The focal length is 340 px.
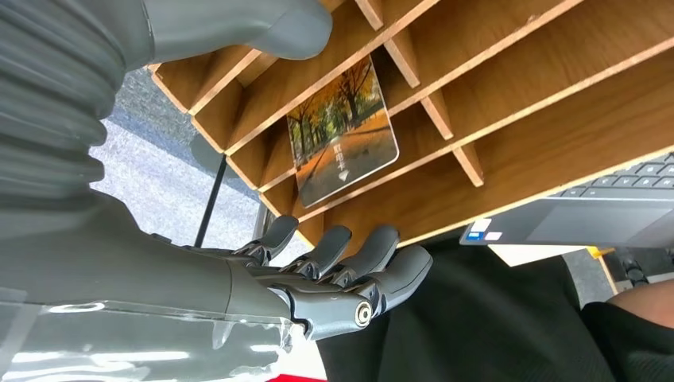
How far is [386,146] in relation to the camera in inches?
4.56

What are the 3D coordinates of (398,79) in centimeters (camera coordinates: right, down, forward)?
(2.3, -4.2, 12.5)

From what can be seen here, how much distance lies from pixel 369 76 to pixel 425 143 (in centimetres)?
3.3

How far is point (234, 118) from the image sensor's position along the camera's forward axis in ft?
0.529

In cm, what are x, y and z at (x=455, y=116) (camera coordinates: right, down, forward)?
(4.3, -2.9, 12.4)

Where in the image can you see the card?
(344, 131)

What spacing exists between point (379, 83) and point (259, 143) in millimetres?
67

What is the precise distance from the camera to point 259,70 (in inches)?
6.41

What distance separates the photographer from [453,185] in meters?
0.140

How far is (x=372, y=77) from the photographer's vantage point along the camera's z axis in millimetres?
129

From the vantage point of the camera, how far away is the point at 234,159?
0.152 m

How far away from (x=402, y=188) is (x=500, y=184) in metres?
0.044

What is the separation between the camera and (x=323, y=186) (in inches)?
5.11

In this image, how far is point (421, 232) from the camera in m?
0.141

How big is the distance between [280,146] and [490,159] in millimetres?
91
